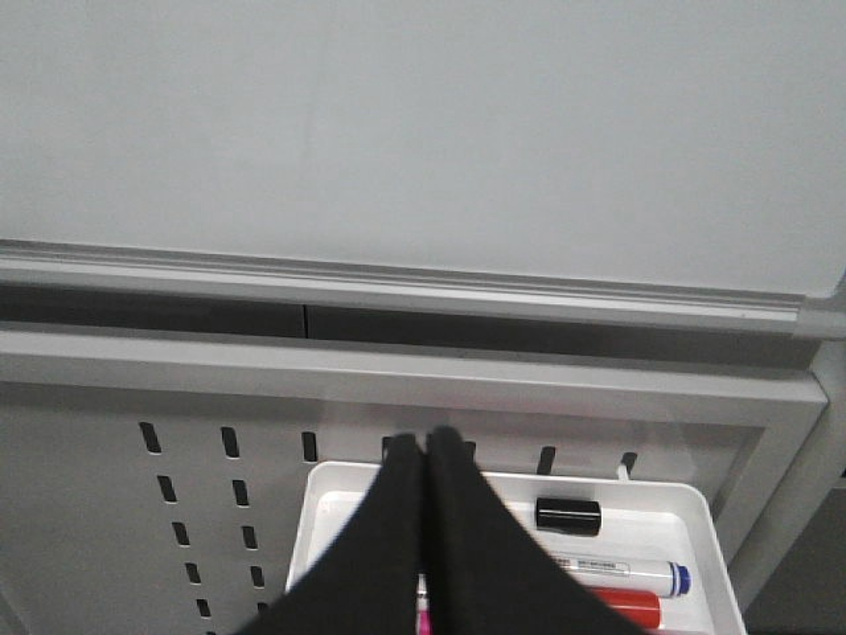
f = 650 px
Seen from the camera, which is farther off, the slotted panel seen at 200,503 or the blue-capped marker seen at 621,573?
slotted panel
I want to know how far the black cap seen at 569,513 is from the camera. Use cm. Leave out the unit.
33
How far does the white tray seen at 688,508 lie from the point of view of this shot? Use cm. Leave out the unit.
33
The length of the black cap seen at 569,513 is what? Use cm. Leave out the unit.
3
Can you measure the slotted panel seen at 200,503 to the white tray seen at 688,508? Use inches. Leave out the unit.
10
